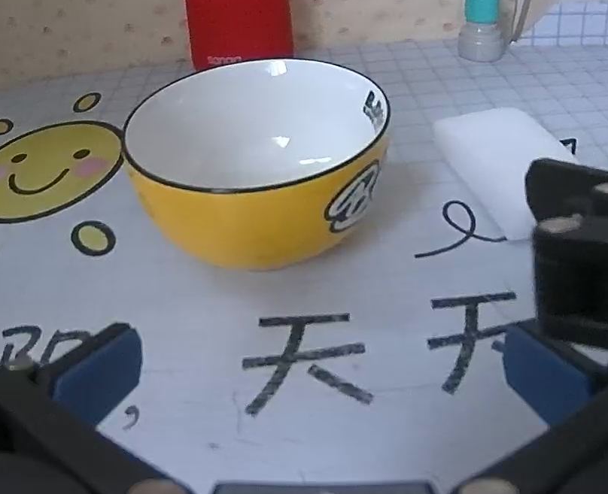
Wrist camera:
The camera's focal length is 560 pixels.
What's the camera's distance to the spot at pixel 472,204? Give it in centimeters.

About 32 cm

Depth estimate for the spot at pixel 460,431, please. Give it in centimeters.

About 21 cm

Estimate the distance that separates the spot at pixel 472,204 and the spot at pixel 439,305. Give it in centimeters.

About 8 cm

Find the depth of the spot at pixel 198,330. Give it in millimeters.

About 265 mm

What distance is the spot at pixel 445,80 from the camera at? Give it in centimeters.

About 45 cm

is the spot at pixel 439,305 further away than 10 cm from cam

Yes

